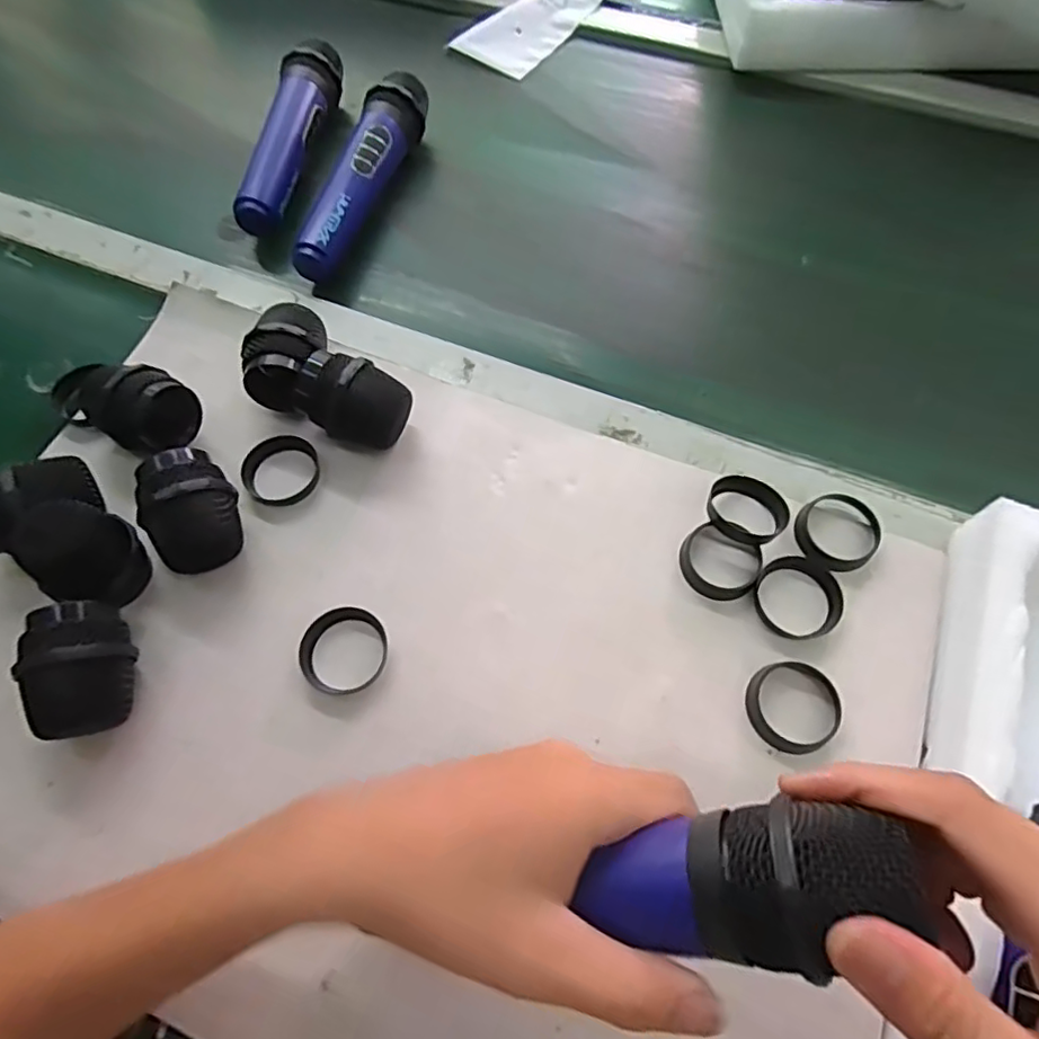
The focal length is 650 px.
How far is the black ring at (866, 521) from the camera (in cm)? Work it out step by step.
Edges: (793, 532), (882, 532)
Real size across the view ~ 4.9 cm
Size in pixels = 882 - 793 = 89 px
Depth = focal length * real size / size in pixels = 650 * 4.9 / 89 = 35.8 cm
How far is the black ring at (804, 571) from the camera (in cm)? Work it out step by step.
Edges: (752, 598), (844, 598)
Real size across the view ~ 4.8 cm
Size in pixels = 844 - 752 = 92 px
Depth = focal length * real size / size in pixels = 650 * 4.8 / 92 = 33.9 cm
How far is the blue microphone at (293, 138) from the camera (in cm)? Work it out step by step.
Edges: (324, 41), (257, 237)
Real size across the view ~ 16.0 cm
Size in pixels = sqrt((324 - 257)**2 + (237 - 41)**2) = 207 px
Depth = focal length * real size / size in pixels = 650 * 16.0 / 207 = 50.2 cm
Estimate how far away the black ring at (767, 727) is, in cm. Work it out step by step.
Edges: (744, 708), (843, 708)
Real size across the view ~ 4.8 cm
Size in pixels = 843 - 744 = 99 px
Depth = focal length * real size / size in pixels = 650 * 4.8 / 99 = 31.5 cm
